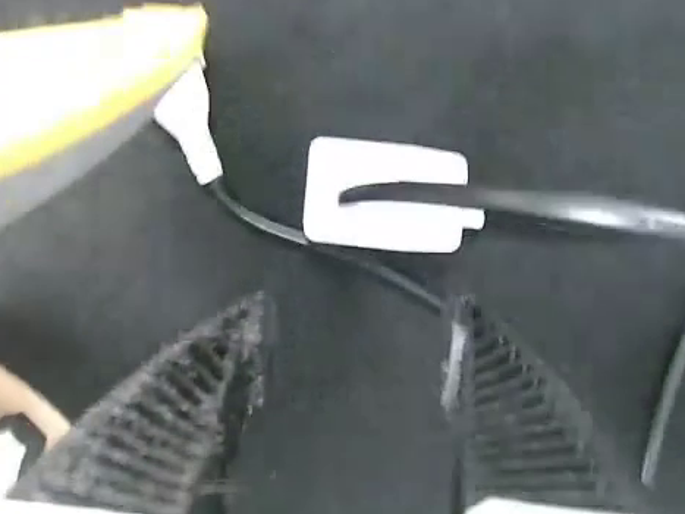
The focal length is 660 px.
Is the spot at pixel column 420, row 31 farther from the camera than the spot at pixel column 219, row 436, or is it the other way around? -> the spot at pixel column 420, row 31
depth from camera for the spot at pixel column 0, row 329 -> 9.2in
Judging by depth only, is the white block at column 382, row 225 nearer to the viewer than the spot at pixel column 509, row 395? -> no
Is the gap between the camera and the spot at pixel column 99, row 510 smaller than 6in? -> yes
